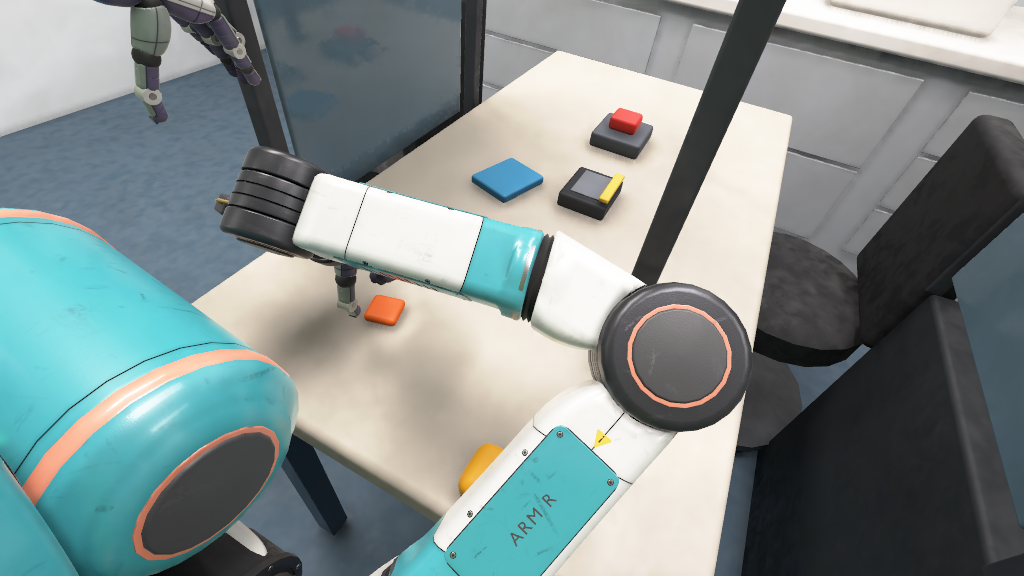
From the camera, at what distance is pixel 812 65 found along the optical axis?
163.1cm

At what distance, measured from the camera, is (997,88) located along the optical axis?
1.457 meters

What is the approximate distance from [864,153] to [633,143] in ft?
4.348

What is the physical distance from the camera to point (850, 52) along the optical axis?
1569 mm

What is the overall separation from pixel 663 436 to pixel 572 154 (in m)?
0.777

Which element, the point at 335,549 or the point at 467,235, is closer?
the point at 467,235

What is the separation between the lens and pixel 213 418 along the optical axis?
8.71 inches

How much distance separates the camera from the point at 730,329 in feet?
0.963

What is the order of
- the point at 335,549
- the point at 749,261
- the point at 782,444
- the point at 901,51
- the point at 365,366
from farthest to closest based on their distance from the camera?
1. the point at 901,51
2. the point at 782,444
3. the point at 335,549
4. the point at 749,261
5. the point at 365,366

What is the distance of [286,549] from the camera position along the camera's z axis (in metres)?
1.115

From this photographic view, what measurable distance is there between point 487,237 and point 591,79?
1111mm

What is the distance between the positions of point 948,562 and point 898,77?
1.596 m

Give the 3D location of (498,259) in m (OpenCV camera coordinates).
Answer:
(-0.010, -0.020, 0.324)

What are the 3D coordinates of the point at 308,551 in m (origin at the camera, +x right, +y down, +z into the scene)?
(-0.495, 0.641, 1.116)

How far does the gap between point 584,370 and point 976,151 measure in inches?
37.64

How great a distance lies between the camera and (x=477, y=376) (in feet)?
1.873

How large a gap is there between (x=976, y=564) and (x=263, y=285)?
987mm

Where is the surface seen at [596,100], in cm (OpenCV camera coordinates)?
(21.6, -48.0, 117.5)

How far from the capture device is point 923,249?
3.080 ft

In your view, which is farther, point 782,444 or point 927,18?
point 927,18

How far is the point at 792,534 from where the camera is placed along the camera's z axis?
1.009 meters

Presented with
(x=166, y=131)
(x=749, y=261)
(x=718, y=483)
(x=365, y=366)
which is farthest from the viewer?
(x=166, y=131)

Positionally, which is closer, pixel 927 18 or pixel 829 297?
pixel 829 297
